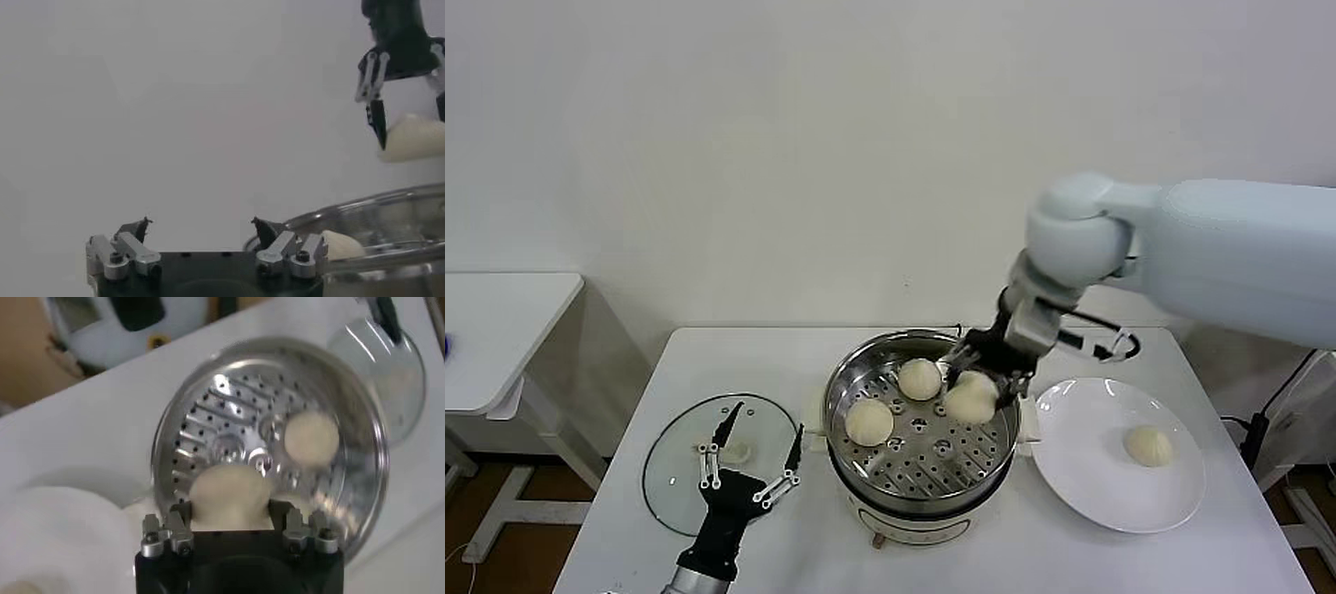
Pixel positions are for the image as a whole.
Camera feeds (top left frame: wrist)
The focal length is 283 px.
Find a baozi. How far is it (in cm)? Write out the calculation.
Position in the image: (420, 137)
Edge pixels: (414, 114), (421, 158)
Size in the image = √((421 − 414)² + (158 − 114)²) = 45 px
Physical size ≈ 5.0 cm
Distance from the camera = focal length × physical size / size in the image = 283 × 5.0 / 45 = 31.4 cm
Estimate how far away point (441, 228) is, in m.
0.366
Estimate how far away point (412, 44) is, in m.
0.301
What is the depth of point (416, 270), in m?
0.183
